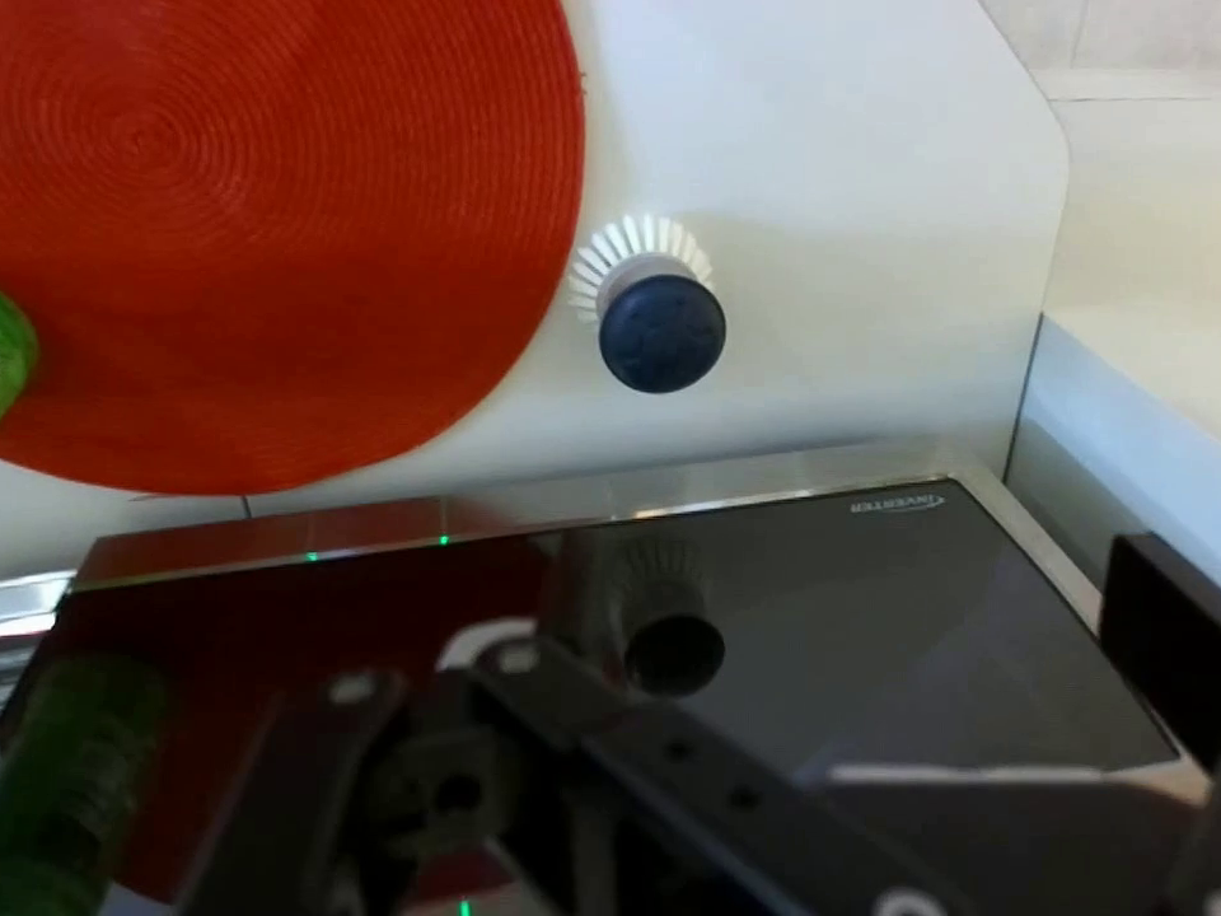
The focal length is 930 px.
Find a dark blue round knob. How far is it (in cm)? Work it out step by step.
Location: (663, 326)
Opposite edges: (599, 333), (725, 333)
Apparent span = 725 - 599 = 126 px
Physical span: about 5.6 cm
Distance from the camera = focal length * physical span / apparent span = 930 * 5.6 / 126 = 41.3 cm
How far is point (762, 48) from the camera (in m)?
0.43
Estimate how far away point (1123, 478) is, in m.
0.49
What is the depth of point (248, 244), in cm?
42.9
